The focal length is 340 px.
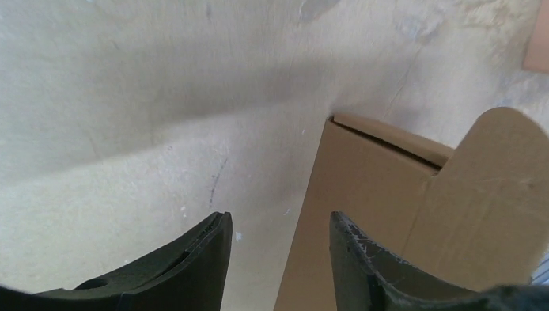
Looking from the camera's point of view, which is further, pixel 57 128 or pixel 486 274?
pixel 57 128

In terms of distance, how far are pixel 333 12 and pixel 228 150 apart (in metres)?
0.102

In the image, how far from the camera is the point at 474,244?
0.429ft

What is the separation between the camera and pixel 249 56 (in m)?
0.187

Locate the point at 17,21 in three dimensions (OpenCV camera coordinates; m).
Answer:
(-0.101, -0.053, 0.141)

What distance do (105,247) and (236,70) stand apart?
0.120 meters

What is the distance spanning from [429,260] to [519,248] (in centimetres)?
3.7

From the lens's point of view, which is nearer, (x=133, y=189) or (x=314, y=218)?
(x=133, y=189)

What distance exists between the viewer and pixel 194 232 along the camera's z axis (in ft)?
0.376

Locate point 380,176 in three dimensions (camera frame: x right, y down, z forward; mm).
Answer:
(57, 11, 179)

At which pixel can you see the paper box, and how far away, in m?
(360, 205), 0.191 m

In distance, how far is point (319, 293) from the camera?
0.219 meters

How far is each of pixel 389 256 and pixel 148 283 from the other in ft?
0.201

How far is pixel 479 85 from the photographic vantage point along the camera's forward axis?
0.287m

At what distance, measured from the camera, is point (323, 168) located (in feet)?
0.739

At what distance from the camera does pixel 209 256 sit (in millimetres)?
108

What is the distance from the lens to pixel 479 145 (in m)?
0.136

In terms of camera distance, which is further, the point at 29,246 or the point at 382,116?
the point at 382,116
